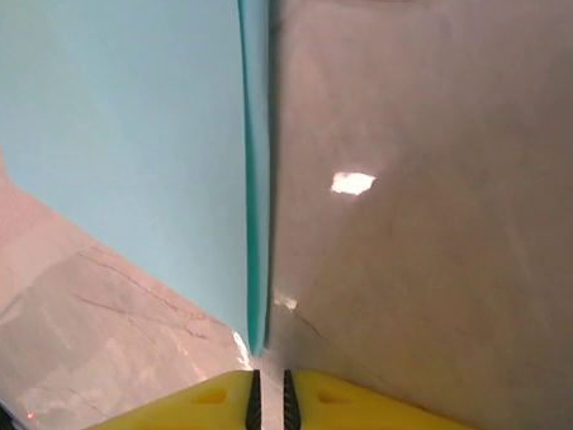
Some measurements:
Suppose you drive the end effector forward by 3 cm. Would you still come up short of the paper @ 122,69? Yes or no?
no
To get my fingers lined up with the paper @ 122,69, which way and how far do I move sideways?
left by 1.0 in
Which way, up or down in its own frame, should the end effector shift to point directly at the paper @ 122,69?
up
